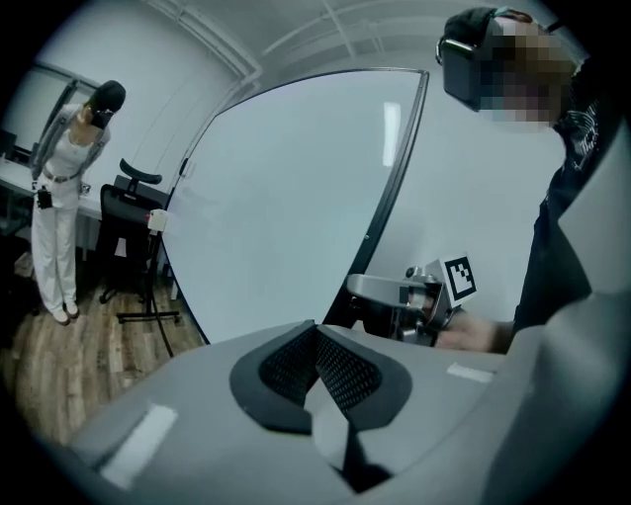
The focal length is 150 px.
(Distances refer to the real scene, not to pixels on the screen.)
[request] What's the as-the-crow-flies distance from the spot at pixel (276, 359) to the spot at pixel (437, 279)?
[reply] About 20.8 centimeters.
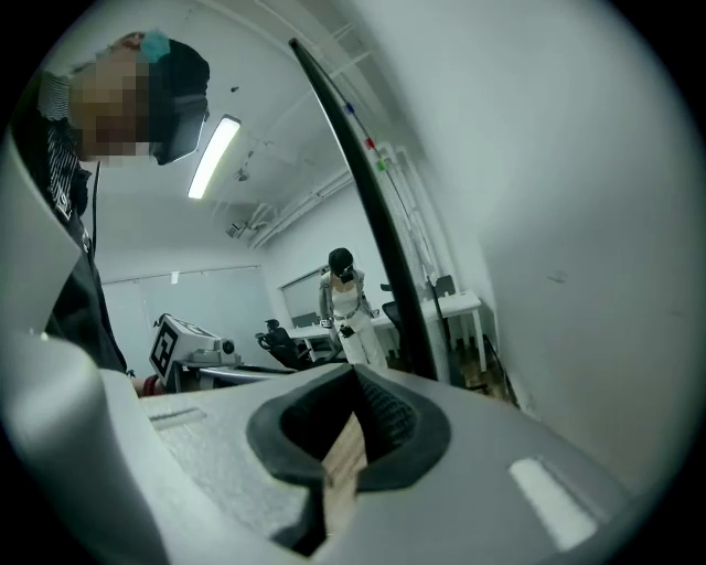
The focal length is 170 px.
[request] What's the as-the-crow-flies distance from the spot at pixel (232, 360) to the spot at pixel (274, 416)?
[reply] About 19.5 centimeters.
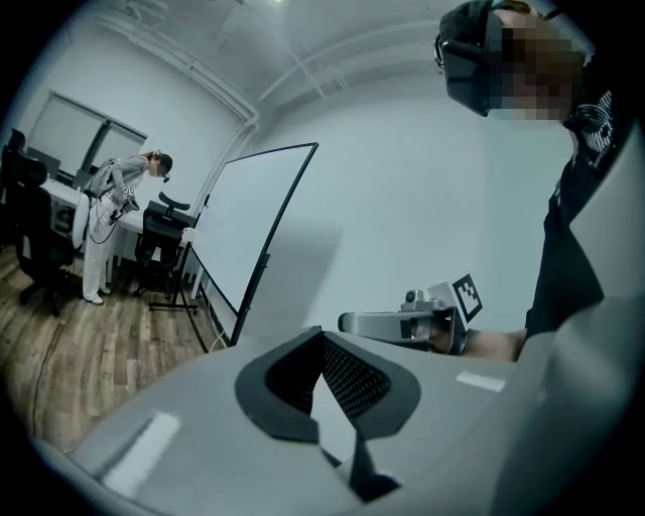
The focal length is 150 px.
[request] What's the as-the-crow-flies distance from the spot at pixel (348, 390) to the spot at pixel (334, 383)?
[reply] About 1.6 centimeters.
